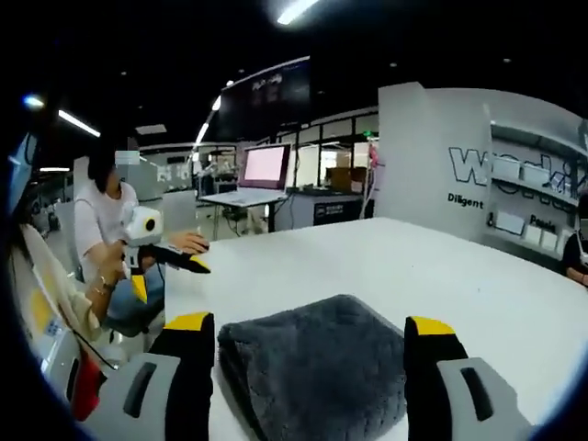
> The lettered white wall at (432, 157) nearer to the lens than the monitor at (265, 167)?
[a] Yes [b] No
b
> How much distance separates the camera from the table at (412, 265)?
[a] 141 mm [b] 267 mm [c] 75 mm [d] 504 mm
d
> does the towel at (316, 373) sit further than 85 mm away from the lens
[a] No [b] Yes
b
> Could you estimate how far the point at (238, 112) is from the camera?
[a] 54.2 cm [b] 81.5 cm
b
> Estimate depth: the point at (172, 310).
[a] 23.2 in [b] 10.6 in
b
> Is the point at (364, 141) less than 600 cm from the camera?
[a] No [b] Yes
b
